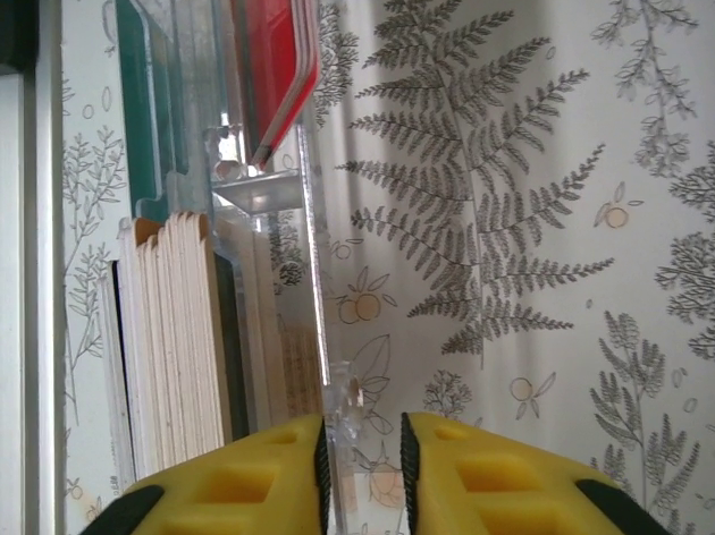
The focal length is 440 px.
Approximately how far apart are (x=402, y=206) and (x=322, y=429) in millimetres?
114

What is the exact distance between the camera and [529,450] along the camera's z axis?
2.81 inches

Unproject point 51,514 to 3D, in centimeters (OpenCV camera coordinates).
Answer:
(-14.0, 11.3, 20.2)

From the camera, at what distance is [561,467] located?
6.6 cm

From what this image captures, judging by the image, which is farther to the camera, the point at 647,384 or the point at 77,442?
the point at 77,442

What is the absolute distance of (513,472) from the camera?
0.225 feet

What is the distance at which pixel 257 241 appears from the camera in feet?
0.402

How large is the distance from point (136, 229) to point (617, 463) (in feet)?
0.579

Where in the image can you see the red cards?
[274, 62]

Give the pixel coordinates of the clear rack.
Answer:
(274, 193)

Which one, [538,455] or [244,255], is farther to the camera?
[244,255]

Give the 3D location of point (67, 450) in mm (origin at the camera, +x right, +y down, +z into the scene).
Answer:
(-135, 85, 205)

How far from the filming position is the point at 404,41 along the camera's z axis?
18.0 centimetres

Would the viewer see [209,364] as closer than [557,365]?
Yes

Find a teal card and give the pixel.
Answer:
[135,96]

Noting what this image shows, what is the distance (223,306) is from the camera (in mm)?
93

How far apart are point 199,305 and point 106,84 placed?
0.575 ft

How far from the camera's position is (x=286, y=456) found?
7.2 cm

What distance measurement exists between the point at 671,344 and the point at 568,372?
0.037m

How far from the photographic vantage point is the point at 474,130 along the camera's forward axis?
0.174 metres
